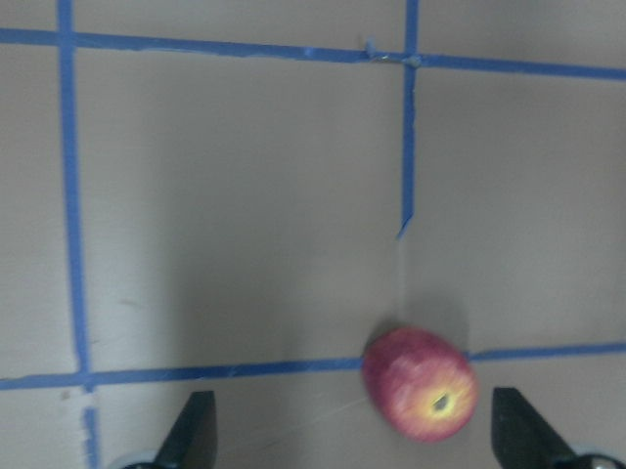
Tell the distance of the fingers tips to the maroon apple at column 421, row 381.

15.9cm

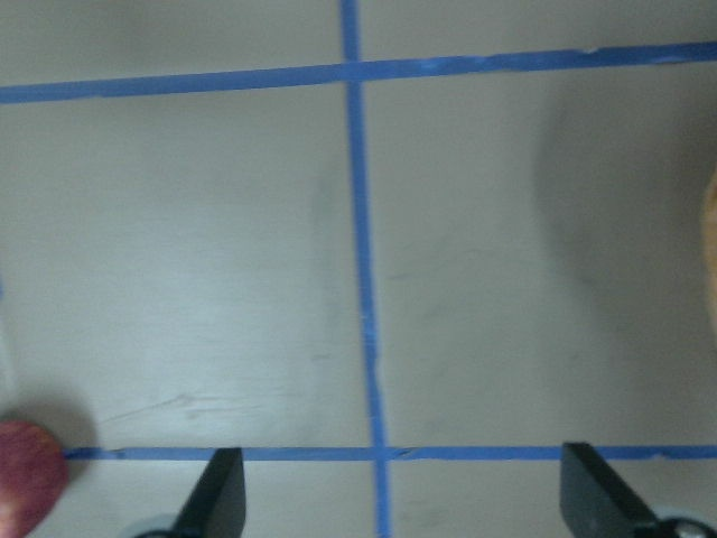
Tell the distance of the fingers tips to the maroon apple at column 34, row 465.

29.2cm

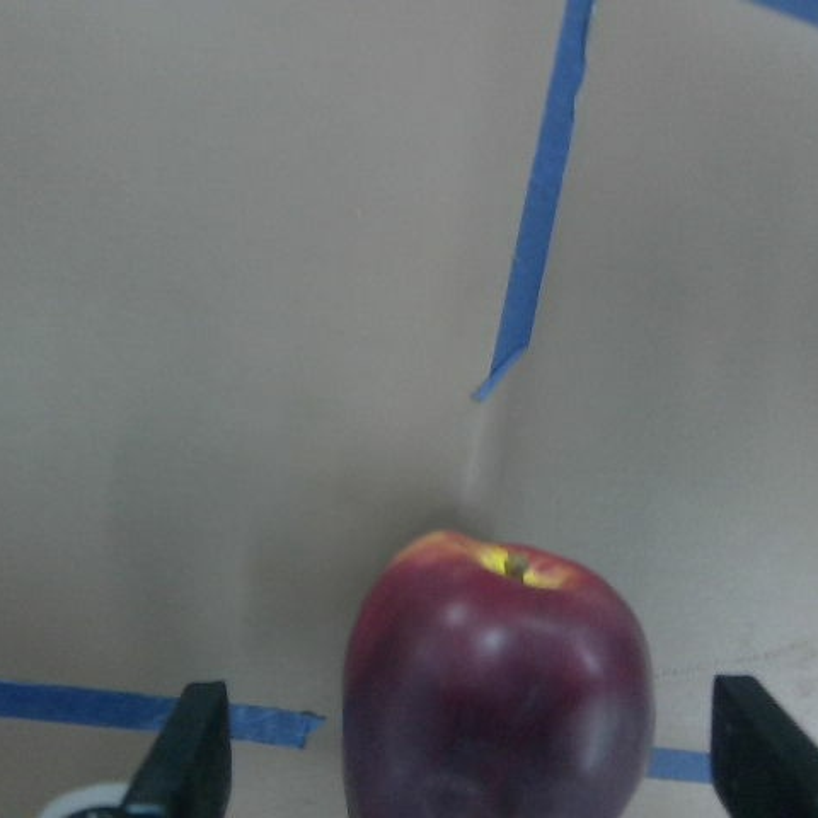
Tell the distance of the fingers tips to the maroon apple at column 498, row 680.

1.1cm

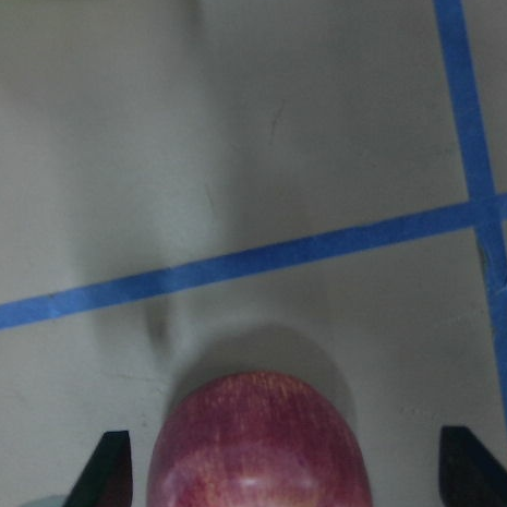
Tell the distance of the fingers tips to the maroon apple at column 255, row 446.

1.8cm

